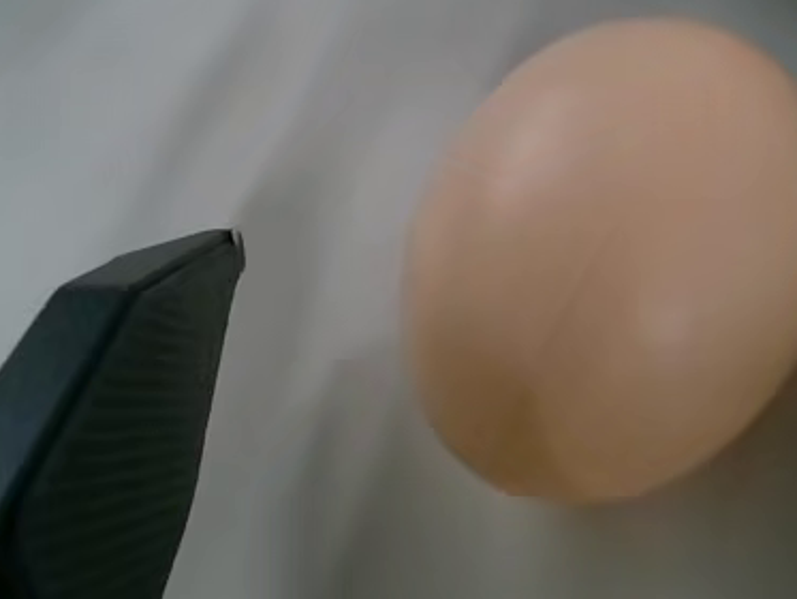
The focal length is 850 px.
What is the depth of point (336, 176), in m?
0.125
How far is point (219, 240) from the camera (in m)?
0.093
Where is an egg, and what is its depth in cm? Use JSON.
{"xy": [627, 225], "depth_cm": 7.4}
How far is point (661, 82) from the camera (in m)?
0.081
